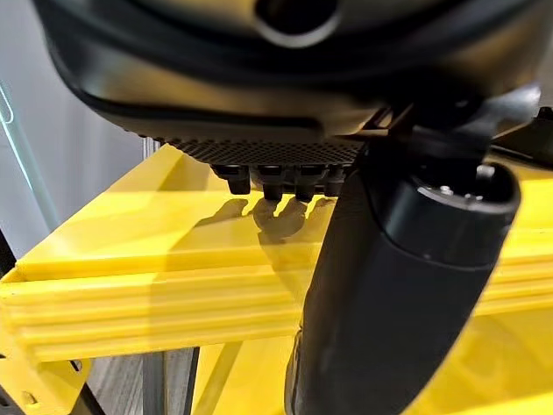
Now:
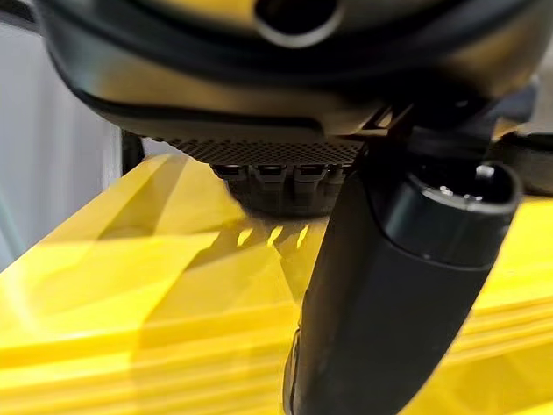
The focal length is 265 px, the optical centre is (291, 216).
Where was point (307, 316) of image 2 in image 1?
on the gripper
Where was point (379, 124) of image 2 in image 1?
on the gripper
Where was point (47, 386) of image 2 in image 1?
[139, 290]
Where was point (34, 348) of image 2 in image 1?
[128, 258]
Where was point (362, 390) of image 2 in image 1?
on the gripper
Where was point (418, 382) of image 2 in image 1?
on the gripper
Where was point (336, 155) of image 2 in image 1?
on the gripper
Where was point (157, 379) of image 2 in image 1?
[232, 288]
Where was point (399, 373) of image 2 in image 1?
on the gripper
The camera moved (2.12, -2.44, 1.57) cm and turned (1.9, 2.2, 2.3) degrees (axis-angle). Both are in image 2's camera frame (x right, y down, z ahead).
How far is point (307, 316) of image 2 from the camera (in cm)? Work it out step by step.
Same point in image 1: it moves with the camera, so can't triangulate
Depth by eye ≈ 8.0 cm
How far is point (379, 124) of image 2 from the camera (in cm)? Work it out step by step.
Same point in image 1: it moves with the camera, so can't triangulate
Depth by eye ≈ 6.0 cm
